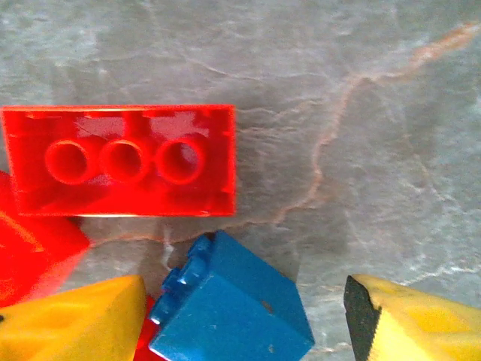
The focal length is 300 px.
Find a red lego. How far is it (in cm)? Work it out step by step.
Pixel: (92, 159)
Opposite edges: (118, 105), (119, 213)
Size in pixels = sqrt((119 - 118)^2 + (213 - 105)^2) = 108 px
True size: about 3.1 cm
Depth = focal length * true size / size in pixels = 300 * 3.1 / 108 = 8.6 cm
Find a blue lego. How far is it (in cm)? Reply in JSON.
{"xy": [226, 307], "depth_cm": 8.3}
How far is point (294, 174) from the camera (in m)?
0.107
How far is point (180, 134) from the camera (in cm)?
10.2
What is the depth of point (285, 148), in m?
0.105
